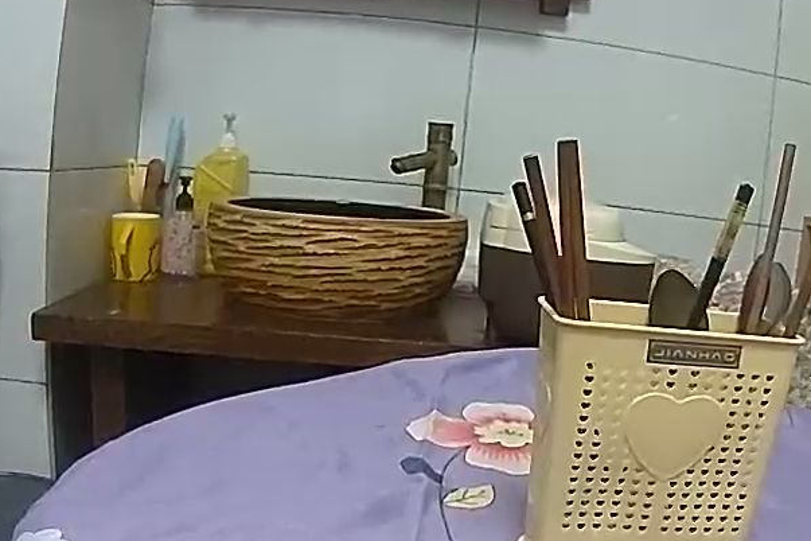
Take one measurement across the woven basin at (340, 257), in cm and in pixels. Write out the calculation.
Real span ≈ 13.9 cm
Edges: (331, 311), (340, 202)
Apparent span = √((340 − 331)² + (311 − 202)²) = 109 px
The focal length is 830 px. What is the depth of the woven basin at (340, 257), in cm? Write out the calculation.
Distance = focal length × real span ÷ apparent span = 830 × 13.9 ÷ 109 = 105.8 cm
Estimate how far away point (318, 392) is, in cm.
74.1
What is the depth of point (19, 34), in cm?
93.0
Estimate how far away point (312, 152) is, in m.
1.408
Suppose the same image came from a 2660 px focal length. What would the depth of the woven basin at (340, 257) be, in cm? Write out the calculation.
Distance = focal length × real span ÷ apparent span = 2660 × 13.9 ÷ 109 = 339.2 cm
